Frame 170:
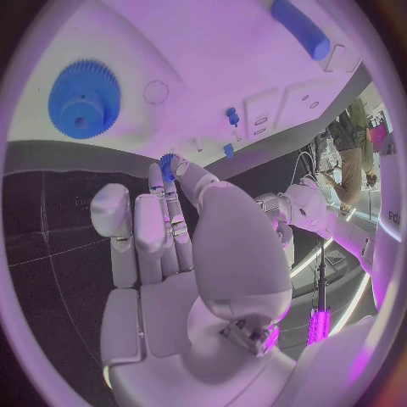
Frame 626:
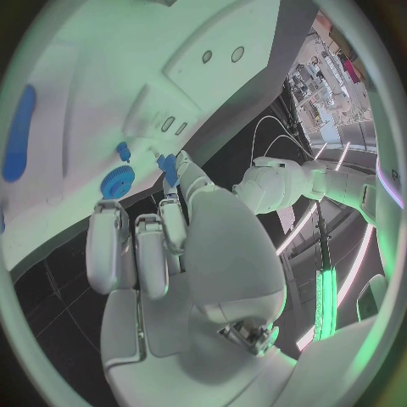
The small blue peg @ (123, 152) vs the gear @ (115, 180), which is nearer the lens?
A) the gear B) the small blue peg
B
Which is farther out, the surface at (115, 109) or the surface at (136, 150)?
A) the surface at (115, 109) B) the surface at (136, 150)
B
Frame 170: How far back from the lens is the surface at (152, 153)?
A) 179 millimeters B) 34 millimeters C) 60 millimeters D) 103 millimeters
A
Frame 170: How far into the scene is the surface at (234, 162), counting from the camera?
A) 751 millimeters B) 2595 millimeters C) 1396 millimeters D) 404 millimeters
D
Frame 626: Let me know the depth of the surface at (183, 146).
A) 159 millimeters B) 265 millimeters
B
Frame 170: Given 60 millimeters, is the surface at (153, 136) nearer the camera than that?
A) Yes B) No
B
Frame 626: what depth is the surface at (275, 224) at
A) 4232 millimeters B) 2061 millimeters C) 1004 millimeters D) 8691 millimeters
C
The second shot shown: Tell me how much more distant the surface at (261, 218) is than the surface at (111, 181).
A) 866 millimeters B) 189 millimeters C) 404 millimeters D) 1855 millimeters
A
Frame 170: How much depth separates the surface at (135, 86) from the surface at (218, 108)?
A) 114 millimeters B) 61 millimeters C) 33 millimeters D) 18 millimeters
B
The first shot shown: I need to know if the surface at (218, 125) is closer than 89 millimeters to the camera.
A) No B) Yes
A
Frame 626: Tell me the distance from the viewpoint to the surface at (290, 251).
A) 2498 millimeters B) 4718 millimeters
A
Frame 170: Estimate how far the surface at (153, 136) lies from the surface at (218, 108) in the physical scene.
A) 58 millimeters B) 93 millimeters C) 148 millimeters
B
